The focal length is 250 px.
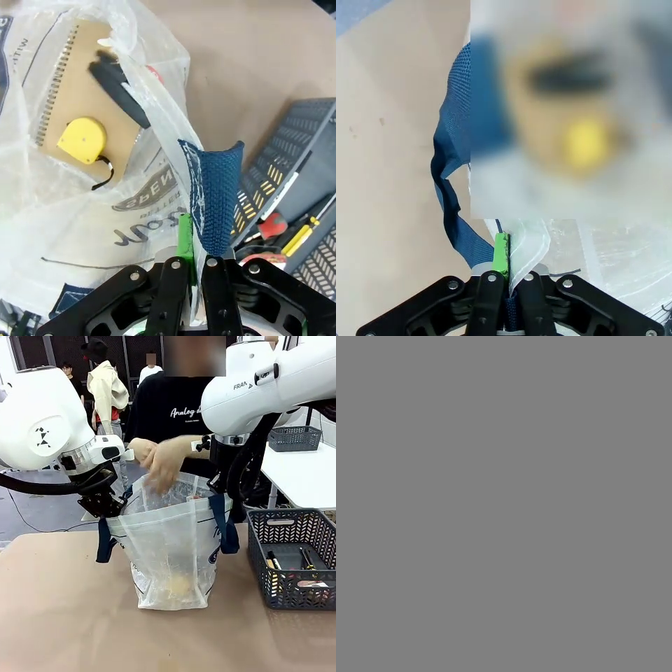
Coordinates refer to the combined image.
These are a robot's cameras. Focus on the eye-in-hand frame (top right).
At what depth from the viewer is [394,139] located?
0.36 meters

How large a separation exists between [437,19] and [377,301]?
49.4 cm

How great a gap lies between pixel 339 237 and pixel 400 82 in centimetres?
27.9

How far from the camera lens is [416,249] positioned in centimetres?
37.4

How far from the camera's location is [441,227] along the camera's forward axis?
1.237ft

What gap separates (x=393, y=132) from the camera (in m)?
0.36

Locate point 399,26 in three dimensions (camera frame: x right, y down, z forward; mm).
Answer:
(-173, -233, 348)

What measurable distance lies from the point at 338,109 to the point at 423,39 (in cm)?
17.9

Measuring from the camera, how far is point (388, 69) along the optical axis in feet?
1.16

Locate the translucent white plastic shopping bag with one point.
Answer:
(622, 259)

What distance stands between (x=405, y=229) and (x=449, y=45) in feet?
0.96

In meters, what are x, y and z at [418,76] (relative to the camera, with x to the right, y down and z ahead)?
(-0.132, -0.140, 0.358)

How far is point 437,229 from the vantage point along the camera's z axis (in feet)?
1.23

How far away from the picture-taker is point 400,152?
1.193ft

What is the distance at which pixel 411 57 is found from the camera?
355 mm
